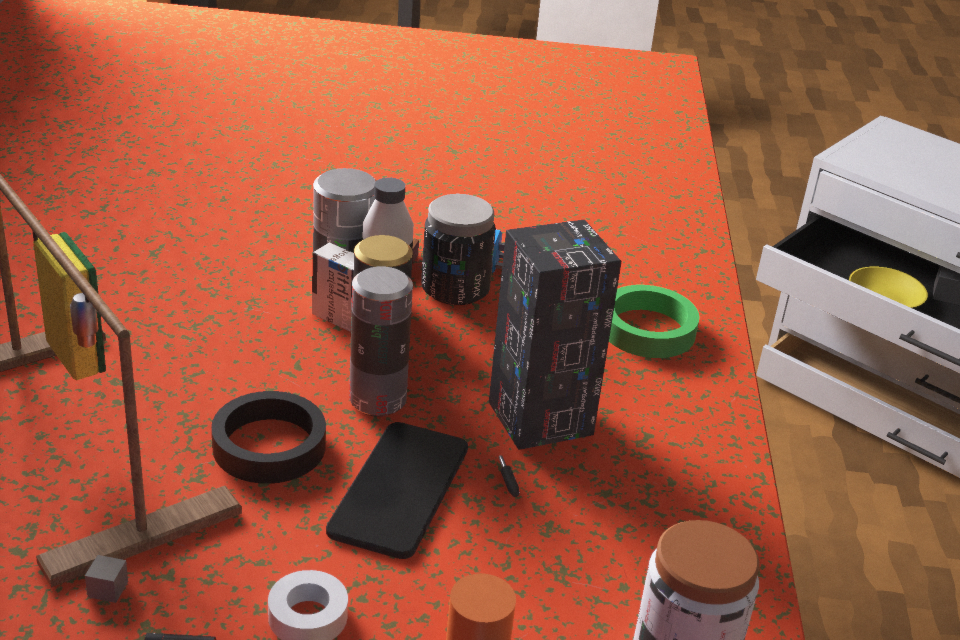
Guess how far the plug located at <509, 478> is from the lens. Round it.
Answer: 112 cm
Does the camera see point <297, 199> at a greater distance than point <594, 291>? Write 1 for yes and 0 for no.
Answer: 1
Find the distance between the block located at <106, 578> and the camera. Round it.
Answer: 97 cm
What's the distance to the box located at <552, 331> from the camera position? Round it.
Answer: 110 cm
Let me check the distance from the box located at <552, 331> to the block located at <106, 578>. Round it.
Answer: 41 cm
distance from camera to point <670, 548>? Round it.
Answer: 90 cm
